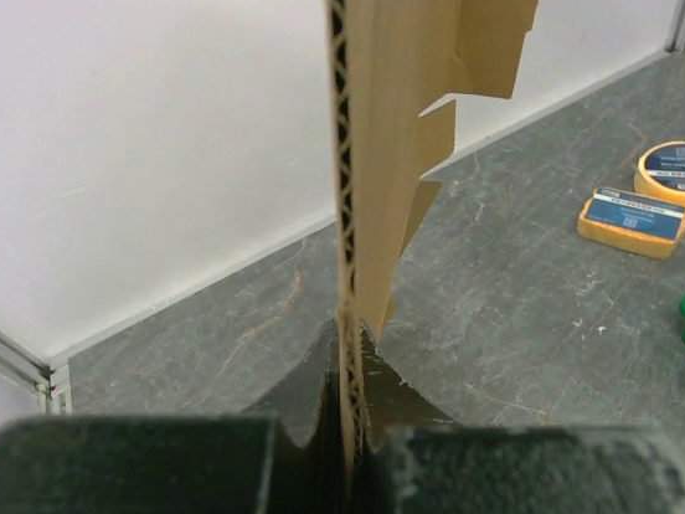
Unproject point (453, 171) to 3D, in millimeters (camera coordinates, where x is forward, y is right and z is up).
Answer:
(757, 173, 132)

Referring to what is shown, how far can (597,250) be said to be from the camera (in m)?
0.601

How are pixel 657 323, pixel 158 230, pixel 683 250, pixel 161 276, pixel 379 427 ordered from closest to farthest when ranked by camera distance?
pixel 379 427, pixel 657 323, pixel 683 250, pixel 158 230, pixel 161 276

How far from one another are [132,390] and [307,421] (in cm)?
62.6

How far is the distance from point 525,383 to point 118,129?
53.6cm

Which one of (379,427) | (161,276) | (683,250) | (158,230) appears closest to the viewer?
(379,427)

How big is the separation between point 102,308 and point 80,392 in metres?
0.123

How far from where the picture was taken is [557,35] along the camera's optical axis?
0.751m

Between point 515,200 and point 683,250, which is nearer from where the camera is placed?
point 683,250

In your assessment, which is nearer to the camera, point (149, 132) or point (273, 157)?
point (149, 132)

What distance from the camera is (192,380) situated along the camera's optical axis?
61.1 centimetres

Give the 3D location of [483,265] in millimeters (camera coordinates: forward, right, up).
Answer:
(626, 182, -11)

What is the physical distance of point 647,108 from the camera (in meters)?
0.754

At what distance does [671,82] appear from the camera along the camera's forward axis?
0.781 m

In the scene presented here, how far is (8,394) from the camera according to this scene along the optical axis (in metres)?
0.649

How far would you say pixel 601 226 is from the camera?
0.586m

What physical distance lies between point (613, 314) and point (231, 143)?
1.660ft

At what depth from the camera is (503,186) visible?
0.711 meters

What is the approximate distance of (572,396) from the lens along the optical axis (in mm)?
490

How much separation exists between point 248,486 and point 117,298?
747mm

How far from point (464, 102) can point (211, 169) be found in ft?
1.294

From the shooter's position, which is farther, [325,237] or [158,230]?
[325,237]

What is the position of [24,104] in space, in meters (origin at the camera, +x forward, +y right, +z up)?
(0.512, -0.332, 0.158)
